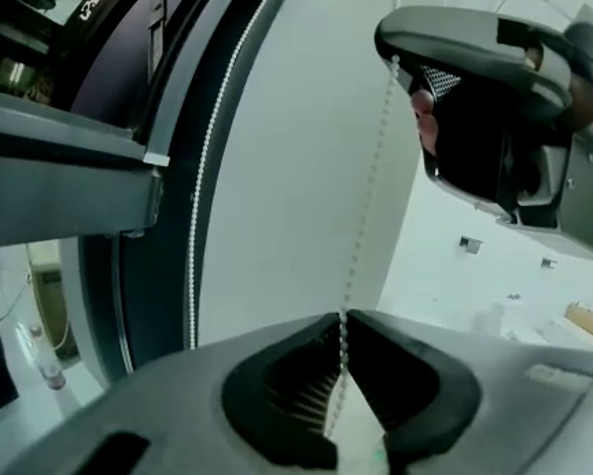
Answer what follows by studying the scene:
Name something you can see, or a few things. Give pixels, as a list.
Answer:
- bead chain (364, 209)

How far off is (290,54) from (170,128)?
0.544 ft

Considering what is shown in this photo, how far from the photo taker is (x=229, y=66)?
0.19 m

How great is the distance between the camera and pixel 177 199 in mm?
224

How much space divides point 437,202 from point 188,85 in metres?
1.82

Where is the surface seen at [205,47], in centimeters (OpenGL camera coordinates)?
(-11.3, 20.7, -17.3)

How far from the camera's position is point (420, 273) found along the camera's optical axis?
154.7cm

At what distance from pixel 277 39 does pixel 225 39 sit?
67 millimetres

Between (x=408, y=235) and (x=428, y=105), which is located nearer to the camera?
(x=428, y=105)

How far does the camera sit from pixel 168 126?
184mm

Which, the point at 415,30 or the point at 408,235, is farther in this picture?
the point at 408,235

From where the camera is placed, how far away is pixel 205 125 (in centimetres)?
20.3

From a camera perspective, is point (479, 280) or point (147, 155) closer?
point (147, 155)

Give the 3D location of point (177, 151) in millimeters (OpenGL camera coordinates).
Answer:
(-137, 93, -213)

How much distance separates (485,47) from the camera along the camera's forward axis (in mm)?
46

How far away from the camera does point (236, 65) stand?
18.8 cm

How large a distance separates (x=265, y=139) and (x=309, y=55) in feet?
0.40

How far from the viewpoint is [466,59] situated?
5.7cm
